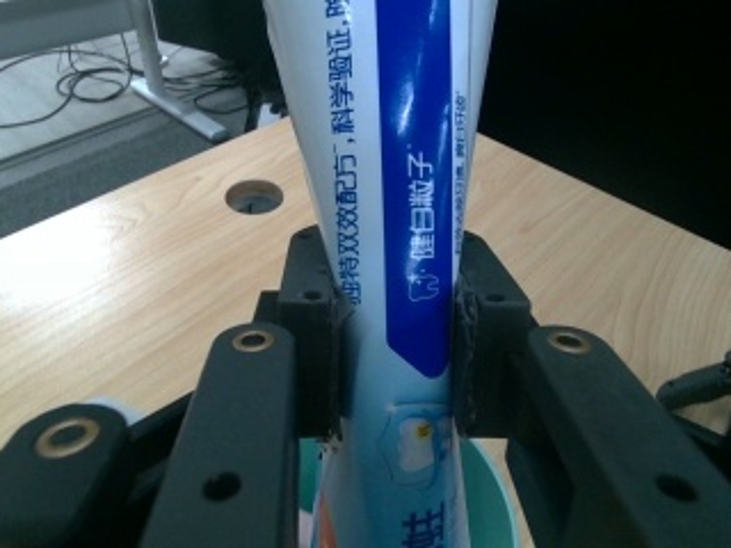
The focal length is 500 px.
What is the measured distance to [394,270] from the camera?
83 mm

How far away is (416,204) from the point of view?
8.0 cm

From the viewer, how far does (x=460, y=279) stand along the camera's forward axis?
8.8 cm

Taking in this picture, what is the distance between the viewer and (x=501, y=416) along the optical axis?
0.274ft

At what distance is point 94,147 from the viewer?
4.682 feet

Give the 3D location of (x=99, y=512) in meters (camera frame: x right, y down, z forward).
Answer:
(-0.029, 0.026, 0.052)

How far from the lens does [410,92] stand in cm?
7.5

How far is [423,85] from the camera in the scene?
0.245 feet

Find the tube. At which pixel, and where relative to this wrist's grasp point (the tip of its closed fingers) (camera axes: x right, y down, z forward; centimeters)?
(405,250), offset (0.5, 0.1, -2.6)

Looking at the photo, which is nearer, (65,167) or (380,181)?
(380,181)

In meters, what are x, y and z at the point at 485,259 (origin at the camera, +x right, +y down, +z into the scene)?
(0.023, -0.003, 0.095)

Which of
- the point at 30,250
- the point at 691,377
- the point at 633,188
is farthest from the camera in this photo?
the point at 633,188

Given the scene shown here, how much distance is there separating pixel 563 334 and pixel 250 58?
176.8 cm

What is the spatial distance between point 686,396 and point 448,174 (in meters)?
0.293

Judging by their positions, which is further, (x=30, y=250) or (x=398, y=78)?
(x=30, y=250)

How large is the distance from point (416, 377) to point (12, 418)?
272 mm

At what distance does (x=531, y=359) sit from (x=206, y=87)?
6.103ft

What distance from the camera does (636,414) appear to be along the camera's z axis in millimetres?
61
